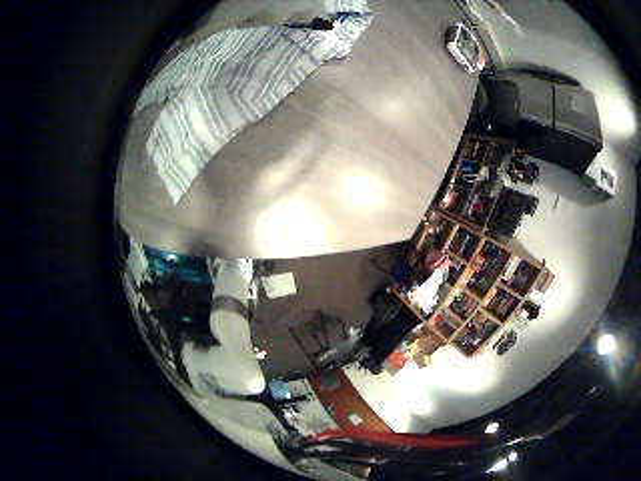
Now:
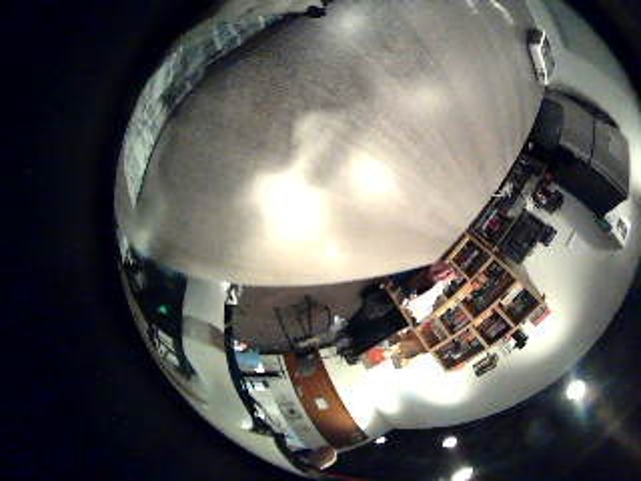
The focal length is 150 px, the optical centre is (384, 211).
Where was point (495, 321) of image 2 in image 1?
[503, 297]
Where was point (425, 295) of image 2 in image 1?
[426, 284]
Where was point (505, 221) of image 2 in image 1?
[488, 201]
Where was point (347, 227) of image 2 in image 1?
[329, 208]
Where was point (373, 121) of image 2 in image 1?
[330, 147]
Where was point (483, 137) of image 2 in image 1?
[411, 135]
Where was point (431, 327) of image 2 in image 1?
[443, 318]
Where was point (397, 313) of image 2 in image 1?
[408, 312]
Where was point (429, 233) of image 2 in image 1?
[391, 210]
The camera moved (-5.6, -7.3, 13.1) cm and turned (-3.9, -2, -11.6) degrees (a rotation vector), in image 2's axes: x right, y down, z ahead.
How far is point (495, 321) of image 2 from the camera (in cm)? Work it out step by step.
In image 1: (503, 297)
Lens distortion: too large to triangulate
Depth ≈ 118.6 cm
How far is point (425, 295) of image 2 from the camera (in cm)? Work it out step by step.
In image 1: (426, 284)
Lens distortion: too large to triangulate
Depth ≈ 113.6 cm
